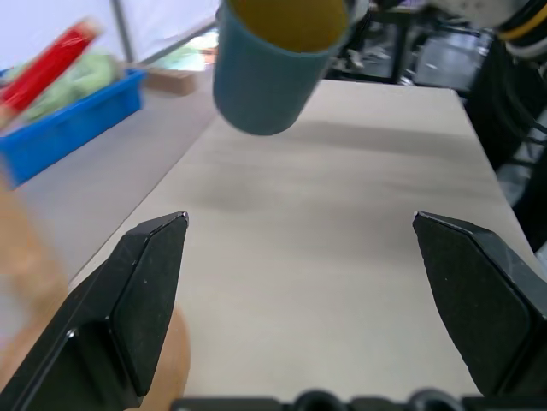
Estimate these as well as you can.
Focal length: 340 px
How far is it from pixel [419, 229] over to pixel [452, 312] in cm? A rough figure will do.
3cm
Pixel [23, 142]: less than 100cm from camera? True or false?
true
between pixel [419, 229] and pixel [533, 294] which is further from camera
pixel [419, 229]
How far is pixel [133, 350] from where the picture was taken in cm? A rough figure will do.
6cm
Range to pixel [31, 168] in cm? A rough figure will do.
41cm
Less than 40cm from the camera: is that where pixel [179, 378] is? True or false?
true
